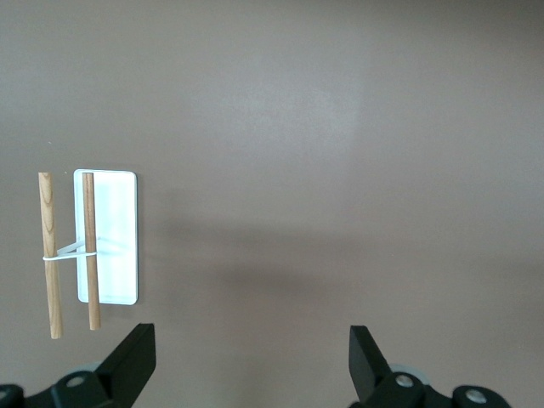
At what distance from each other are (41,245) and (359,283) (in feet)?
1.882

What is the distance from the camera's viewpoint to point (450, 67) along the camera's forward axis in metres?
0.521

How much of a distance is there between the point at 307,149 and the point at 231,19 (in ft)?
0.775

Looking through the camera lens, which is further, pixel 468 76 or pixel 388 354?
pixel 388 354

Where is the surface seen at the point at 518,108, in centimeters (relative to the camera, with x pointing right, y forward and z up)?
(39.5, 52.9, 16.1)

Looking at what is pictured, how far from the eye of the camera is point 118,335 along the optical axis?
615 millimetres

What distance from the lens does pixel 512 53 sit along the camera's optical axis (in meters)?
0.515

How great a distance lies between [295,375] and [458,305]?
1.069 feet

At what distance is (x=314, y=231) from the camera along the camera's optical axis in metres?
0.572

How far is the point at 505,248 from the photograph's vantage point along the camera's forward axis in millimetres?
569

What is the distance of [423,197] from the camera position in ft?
1.828

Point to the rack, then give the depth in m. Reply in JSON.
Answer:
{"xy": [92, 272], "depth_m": 0.480}

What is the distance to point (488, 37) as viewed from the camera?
51.2 cm

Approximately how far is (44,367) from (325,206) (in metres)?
0.622

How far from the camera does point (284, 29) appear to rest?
516 mm

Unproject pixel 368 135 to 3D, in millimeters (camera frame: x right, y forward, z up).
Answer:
(154, 541, 119)

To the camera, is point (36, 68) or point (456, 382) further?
point (456, 382)
